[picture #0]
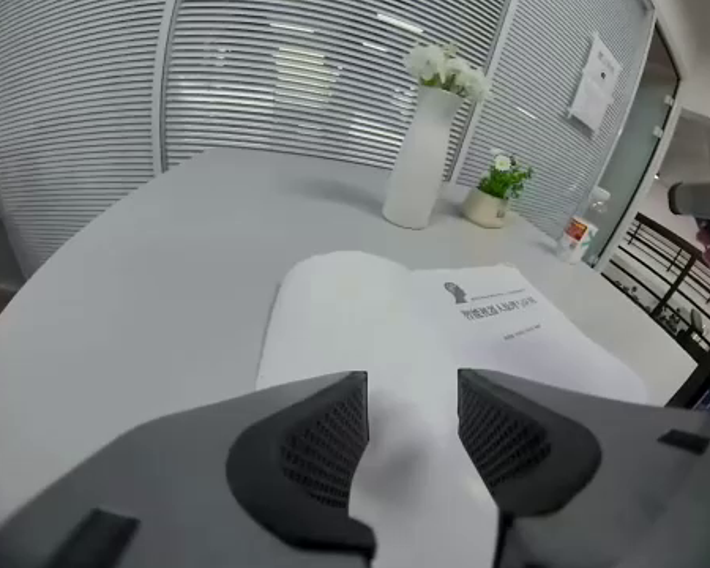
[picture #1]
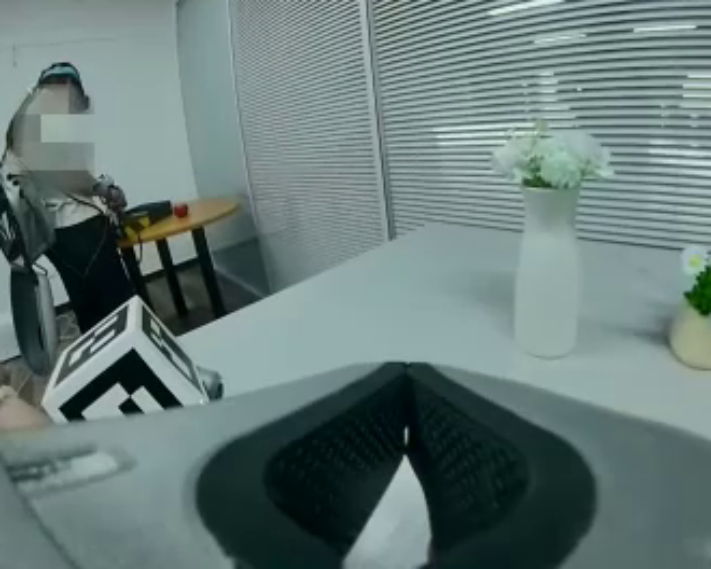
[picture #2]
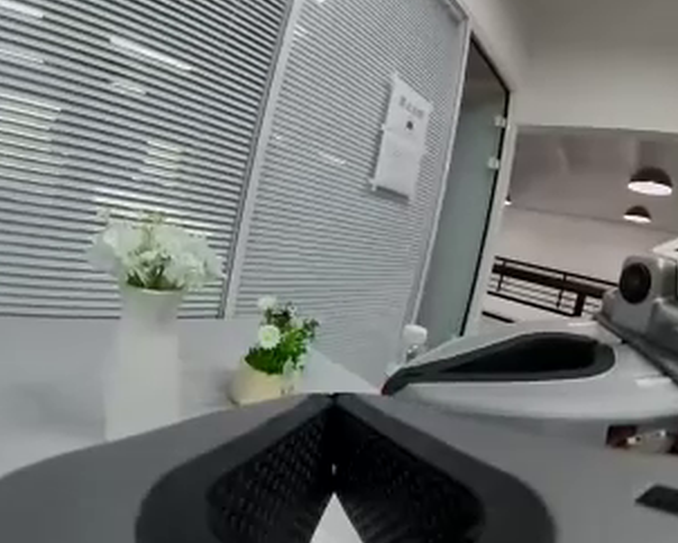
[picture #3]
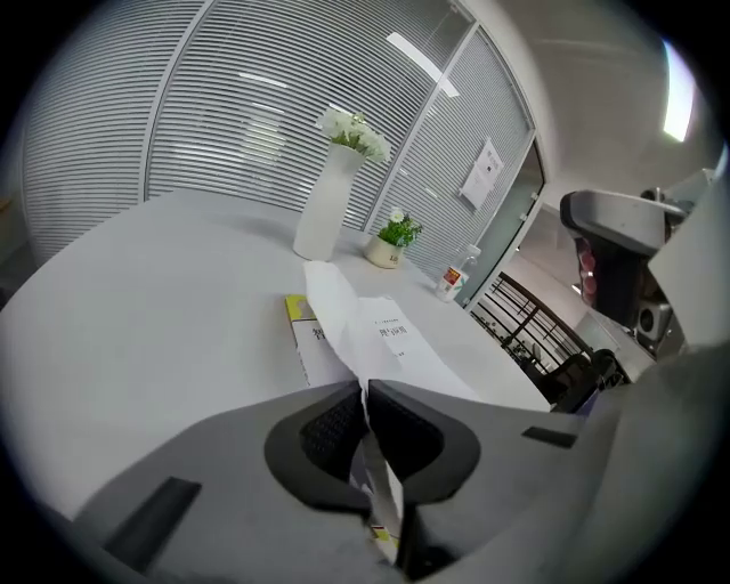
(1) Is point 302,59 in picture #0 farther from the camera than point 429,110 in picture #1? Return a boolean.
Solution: False
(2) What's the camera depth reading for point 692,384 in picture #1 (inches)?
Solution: Around 11.2in
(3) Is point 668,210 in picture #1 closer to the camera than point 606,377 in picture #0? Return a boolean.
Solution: False
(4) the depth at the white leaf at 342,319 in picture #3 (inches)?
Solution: Around 5.9in
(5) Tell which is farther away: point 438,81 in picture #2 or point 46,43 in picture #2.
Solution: Point 438,81 in picture #2
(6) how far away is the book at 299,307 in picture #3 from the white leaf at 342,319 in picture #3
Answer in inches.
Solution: Around 3.7in
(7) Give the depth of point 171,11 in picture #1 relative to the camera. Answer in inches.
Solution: Around 85.0in
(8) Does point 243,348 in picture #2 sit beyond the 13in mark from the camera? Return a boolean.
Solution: True
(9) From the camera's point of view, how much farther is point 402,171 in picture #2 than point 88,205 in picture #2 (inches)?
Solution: Around 30.8in
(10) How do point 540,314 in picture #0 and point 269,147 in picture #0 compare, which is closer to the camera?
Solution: Point 540,314 in picture #0
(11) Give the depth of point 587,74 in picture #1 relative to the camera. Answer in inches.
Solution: Around 21.6in
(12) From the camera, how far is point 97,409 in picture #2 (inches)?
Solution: Around 17.5in
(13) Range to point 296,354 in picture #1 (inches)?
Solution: Around 21.0in
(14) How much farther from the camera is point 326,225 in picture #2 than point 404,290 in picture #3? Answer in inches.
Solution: 30.3in
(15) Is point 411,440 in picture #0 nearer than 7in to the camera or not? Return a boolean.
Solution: True
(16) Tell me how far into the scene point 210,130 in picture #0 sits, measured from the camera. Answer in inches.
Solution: Around 26.2in
